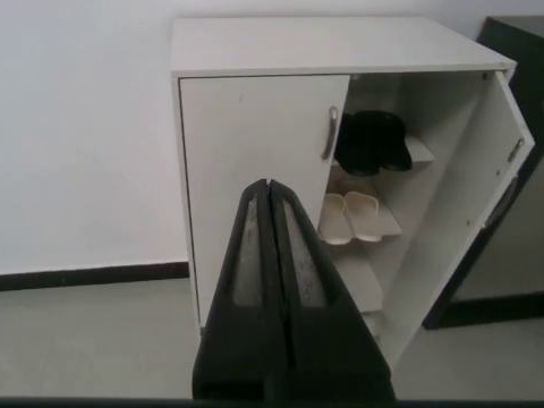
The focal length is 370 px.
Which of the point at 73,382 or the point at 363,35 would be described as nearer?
the point at 363,35

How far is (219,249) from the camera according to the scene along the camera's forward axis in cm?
58.3

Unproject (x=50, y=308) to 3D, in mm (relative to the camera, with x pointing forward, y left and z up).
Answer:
(855, 540, -256)

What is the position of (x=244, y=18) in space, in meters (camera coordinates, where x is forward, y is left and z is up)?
(0.591, 0.045, 0.295)

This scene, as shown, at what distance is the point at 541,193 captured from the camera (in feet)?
2.18

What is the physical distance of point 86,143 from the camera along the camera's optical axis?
2.228 ft

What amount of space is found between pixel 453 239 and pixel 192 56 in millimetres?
491

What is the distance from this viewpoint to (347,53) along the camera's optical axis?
1.529ft

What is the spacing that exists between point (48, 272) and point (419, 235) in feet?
2.75

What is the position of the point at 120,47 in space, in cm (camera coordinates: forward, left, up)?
(59.1, 24.8, 25.8)

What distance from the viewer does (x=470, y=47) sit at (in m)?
0.53

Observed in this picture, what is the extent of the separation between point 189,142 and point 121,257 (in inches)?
21.65

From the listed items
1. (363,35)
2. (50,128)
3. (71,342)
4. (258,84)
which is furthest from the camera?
(71,342)

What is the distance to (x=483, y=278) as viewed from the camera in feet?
2.67

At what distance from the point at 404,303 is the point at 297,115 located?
0.50m

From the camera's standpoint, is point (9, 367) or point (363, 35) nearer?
point (363, 35)

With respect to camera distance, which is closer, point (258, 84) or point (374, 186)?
point (258, 84)

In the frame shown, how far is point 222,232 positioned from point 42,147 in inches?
15.88

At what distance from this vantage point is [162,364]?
0.79 m

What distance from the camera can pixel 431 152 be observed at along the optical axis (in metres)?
0.65

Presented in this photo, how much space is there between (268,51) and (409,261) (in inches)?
19.01

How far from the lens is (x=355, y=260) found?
36.17 inches

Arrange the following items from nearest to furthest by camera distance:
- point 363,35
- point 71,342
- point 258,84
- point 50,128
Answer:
1. point 258,84
2. point 363,35
3. point 50,128
4. point 71,342
